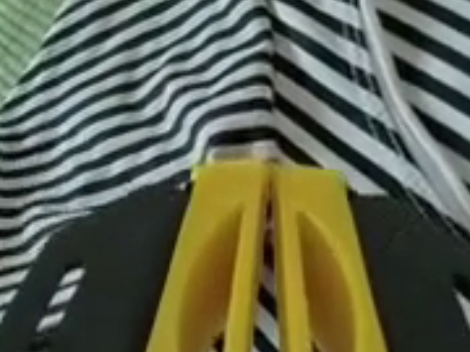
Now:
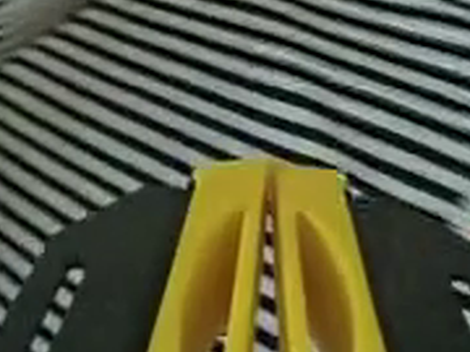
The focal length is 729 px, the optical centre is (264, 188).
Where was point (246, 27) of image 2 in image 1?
out of view
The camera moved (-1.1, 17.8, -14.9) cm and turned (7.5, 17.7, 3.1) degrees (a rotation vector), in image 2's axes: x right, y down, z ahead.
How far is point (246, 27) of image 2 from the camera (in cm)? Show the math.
Same point in image 1: out of view, so can't triangulate
Depth ≈ 35.9 cm
